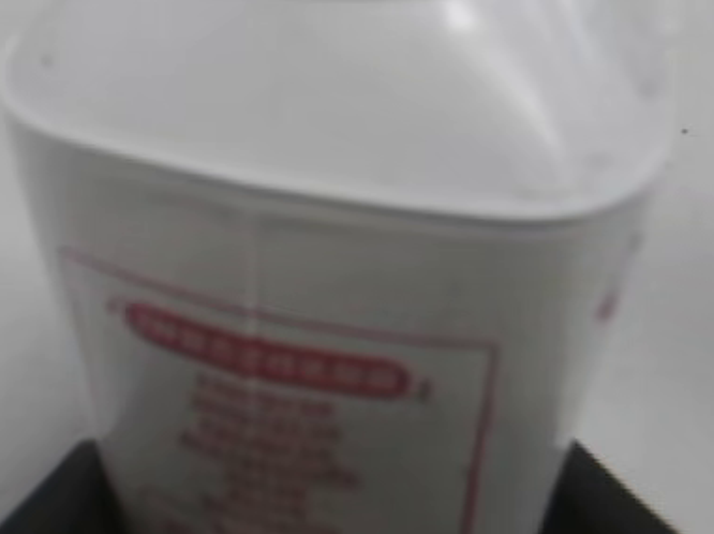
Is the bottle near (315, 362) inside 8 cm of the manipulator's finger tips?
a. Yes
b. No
a
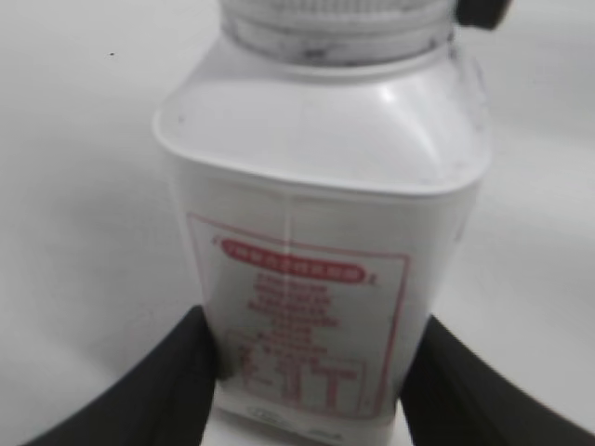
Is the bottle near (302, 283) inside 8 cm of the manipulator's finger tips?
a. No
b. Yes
b
